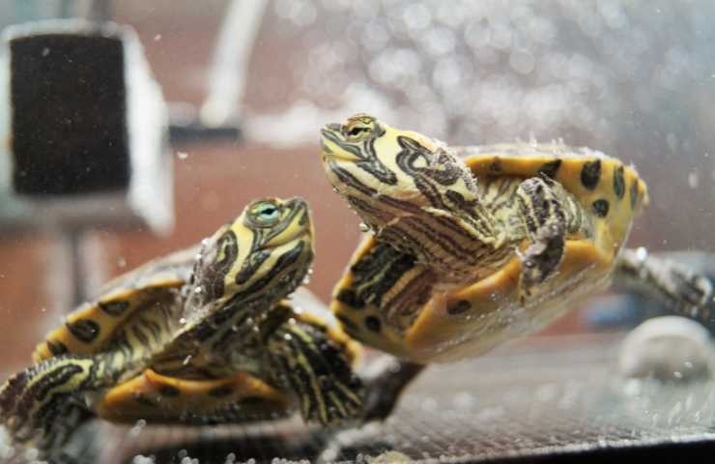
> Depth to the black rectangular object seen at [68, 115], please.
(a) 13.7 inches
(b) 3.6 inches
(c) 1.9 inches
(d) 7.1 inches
a
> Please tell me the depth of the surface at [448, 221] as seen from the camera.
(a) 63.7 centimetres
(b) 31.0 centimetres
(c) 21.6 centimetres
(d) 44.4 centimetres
b
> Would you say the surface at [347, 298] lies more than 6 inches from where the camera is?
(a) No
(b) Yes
b
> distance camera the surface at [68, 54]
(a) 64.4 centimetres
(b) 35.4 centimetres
b
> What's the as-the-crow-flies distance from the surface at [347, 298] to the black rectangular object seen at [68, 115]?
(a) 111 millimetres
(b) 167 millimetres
a
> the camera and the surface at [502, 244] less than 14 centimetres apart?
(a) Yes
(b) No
b
